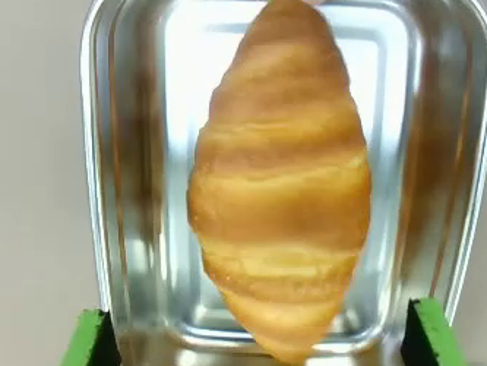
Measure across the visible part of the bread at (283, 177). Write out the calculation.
Actual size ~ 6.4 cm
Edges: (195, 159), (371, 195)
Size in the image = sqrt((371 - 195)**2 + (195 - 159)**2) = 180 px
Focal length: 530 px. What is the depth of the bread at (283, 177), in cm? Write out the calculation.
Distance from the camera = focal length * actual size / size in the image = 530 * 6.4 / 180 = 18.8 cm
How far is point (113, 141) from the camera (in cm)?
17.6
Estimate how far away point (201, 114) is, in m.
0.212
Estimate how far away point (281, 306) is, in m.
0.191
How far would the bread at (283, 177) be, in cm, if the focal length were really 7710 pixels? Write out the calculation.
Distance from the camera = focal length * actual size / size in the image = 7710 * 6.4 / 180 = 274.1 cm
